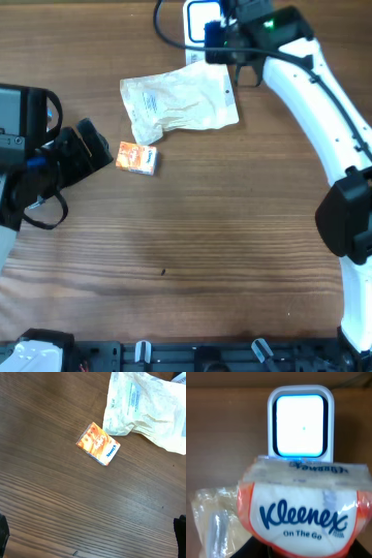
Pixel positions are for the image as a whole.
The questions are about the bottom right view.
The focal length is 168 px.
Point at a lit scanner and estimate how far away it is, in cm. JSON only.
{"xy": [303, 422], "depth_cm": 22.1}
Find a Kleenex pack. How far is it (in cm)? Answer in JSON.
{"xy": [307, 514], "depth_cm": 5.5}
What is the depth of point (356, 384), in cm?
30.4
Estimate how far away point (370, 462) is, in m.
0.278
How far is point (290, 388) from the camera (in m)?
0.222
